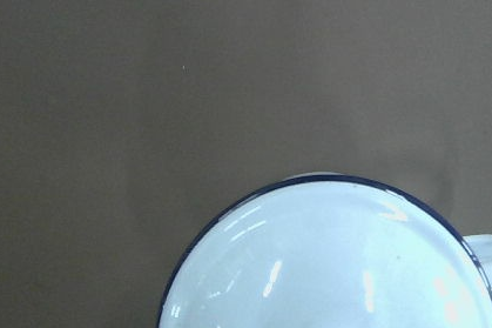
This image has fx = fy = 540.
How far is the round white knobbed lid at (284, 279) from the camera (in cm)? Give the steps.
Real size ~ 10.5 cm
Edge pixels: (172, 279), (486, 279)
Size in pixels = 486 - 172 = 314 px
Distance = focal length * real size / size in pixels = 540 * 10.5 / 314 = 18.1 cm
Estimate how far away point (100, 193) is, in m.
0.275
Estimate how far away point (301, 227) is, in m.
0.177
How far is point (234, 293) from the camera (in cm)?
17.6
